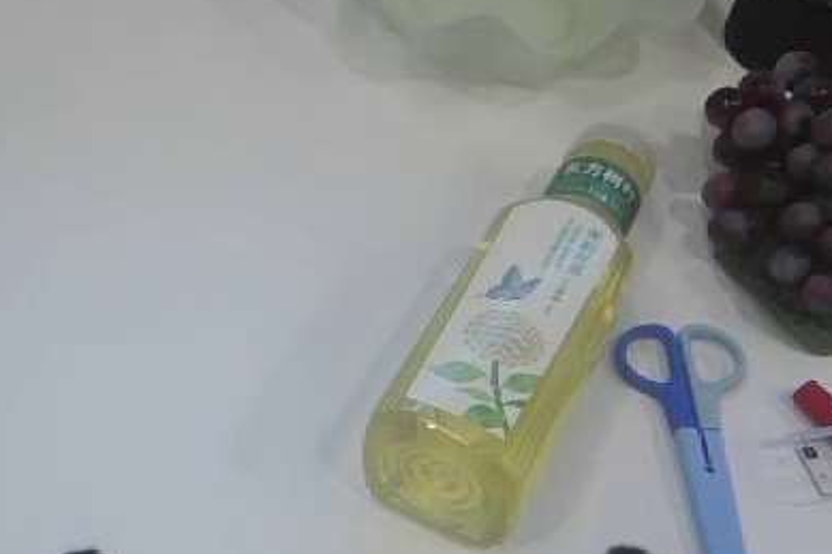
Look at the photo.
Query: Supposing the image were spun a quarter turn twice, would the bottle at (510, 362) lie to the left or right of the blue scissors?
Options: right | left
Result: right
Query: Should the camera pan right to bring the blue scissors to the centre of the shot?
Options: no | yes
Result: yes
